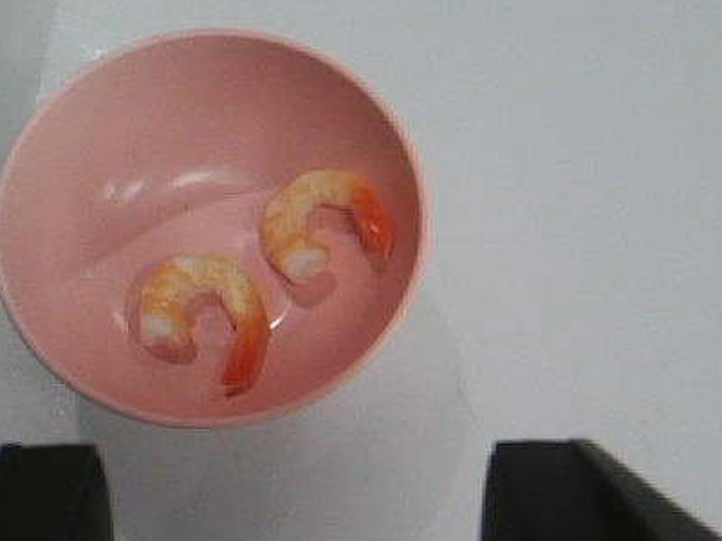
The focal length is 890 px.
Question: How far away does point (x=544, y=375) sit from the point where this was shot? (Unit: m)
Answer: Roughly 0.323 metres.

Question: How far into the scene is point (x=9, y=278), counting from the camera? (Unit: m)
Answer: Approximately 0.259 metres.

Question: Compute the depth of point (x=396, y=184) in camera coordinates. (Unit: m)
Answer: It's 0.295 metres away.

